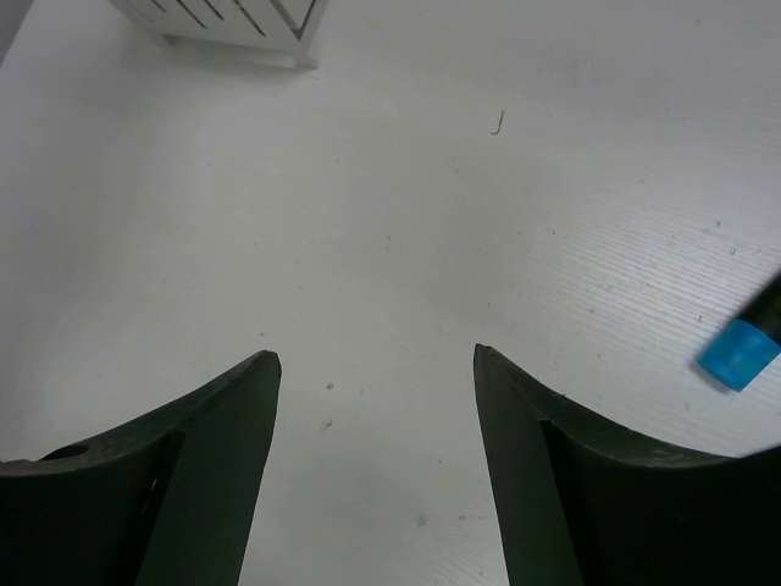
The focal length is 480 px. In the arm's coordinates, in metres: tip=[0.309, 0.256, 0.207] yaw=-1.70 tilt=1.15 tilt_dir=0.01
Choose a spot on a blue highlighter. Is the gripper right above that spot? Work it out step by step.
Blue highlighter: at (747, 347)
Going straight down, the gripper lands at: (470, 390)
Offset right in the picture ≈ 0.154 m
Offset up in the picture ≈ 0.016 m
Picture right, in the arm's axes = (cos(yaw), sin(yaw)) = (cos(-1.70), sin(-1.70)) = (-0.129, -0.992)
Picture up, in the arm's axes = (-sin(yaw), cos(yaw)) = (0.992, -0.129)
Move = offset right × picture right + offset up × picture up = 0.154 × (-0.129, -0.992) + 0.016 × (0.992, -0.129) = (-0.004, -0.155) m
Goal = tip + move = (0.309, 0.256) + (-0.004, -0.155) = (0.305, 0.101) m
Length of the move = √((-0.004)² + (-0.155)²) = 0.155 m
Lined up (within 0.02 m)? 0.155 ≥ 0.02, so no
